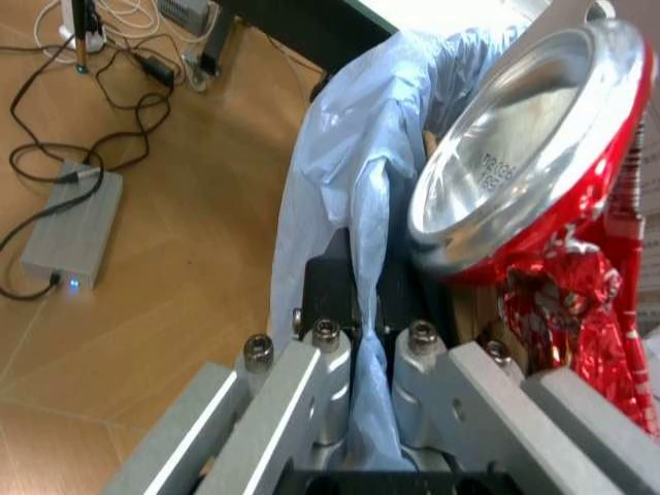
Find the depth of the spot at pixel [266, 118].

Looking through the camera, the spot at pixel [266, 118] is about 138.8 cm away.

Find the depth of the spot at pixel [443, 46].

Looking through the camera, the spot at pixel [443, 46] is about 13.7 cm away.

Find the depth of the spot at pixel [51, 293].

Looking through the camera, the spot at pixel [51, 293] is about 75.5 cm away.

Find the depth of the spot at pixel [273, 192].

Looking through the camera, the spot at pixel [273, 192] is about 121.2 cm away.

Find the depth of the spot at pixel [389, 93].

Looking through the camera, the spot at pixel [389, 93] is about 11.8 cm away.

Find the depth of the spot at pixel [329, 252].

Looking through the camera, the spot at pixel [329, 252] is about 11.1 cm away.

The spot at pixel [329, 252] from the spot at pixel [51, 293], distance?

Between the spot at pixel [329, 252] and the spot at pixel [51, 293], the distance is 90.6 cm.

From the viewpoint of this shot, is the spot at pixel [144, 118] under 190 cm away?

yes

